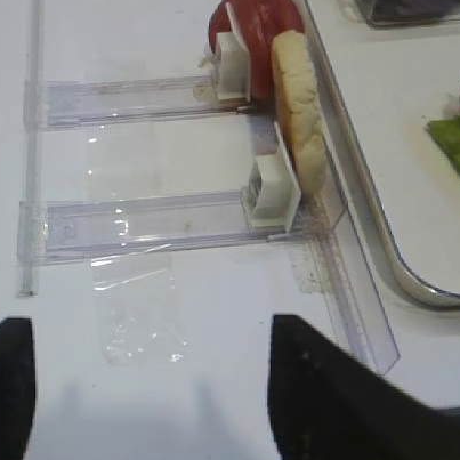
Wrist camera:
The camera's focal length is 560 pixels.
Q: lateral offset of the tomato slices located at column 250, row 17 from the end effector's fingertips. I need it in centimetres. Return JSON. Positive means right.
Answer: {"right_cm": 6.2}
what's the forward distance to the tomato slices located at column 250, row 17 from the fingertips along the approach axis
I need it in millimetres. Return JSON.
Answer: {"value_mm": 252}
